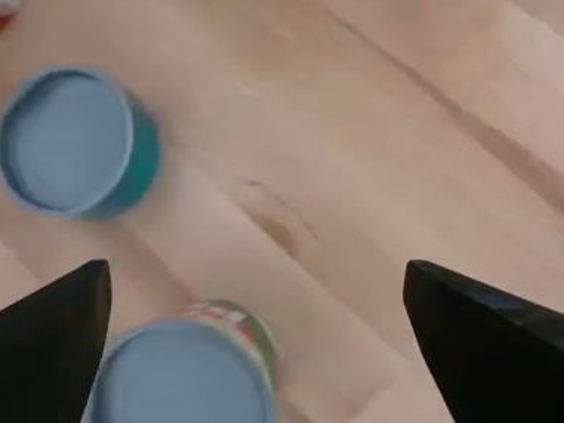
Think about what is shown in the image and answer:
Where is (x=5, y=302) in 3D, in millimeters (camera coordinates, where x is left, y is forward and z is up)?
(134, 219, -45)

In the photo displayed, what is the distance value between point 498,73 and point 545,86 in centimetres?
1.8

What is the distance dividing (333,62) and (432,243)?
0.286ft

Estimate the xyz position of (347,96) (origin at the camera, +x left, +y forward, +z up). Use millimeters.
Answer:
(-27, 211, 50)

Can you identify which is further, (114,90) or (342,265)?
(342,265)

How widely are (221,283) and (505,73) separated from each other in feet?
0.482

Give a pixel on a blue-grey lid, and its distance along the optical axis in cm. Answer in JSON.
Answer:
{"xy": [181, 392], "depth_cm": 15.9}

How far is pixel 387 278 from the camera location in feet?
0.674

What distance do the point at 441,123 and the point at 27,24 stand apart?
0.672 ft

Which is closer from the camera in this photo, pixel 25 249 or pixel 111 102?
pixel 111 102

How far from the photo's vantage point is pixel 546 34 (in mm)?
206

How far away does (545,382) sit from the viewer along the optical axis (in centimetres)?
7.3

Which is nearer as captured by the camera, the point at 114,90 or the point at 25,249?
the point at 114,90

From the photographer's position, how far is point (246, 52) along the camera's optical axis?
0.216 metres

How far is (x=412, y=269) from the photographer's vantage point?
111 mm

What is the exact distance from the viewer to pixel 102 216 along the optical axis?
20.3 cm

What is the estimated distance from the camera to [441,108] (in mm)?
208

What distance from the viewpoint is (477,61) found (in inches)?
8.17
